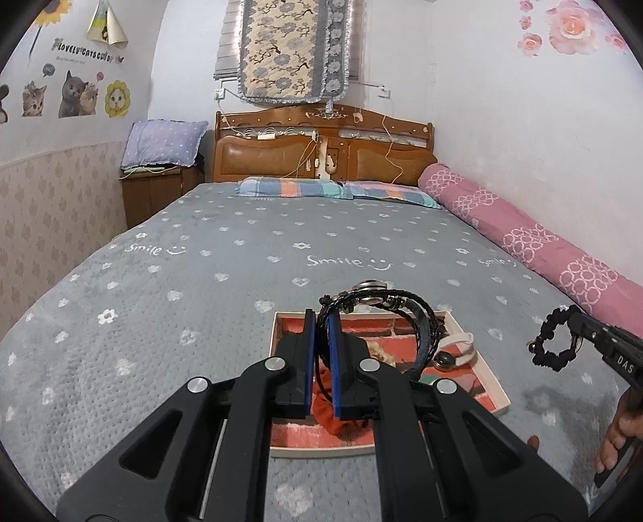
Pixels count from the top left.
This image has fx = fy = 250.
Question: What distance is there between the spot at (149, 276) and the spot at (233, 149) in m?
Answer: 1.47 m

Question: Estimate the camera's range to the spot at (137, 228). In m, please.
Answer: 0.79 m

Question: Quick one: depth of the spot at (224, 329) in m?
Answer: 0.40 m

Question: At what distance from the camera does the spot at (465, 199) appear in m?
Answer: 1.27 m

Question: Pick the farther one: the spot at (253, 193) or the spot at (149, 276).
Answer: The spot at (253, 193)

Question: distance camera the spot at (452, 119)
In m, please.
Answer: 1.52 m

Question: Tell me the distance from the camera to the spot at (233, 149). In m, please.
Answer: 1.68 m

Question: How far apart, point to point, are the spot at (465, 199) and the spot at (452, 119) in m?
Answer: 0.79 m

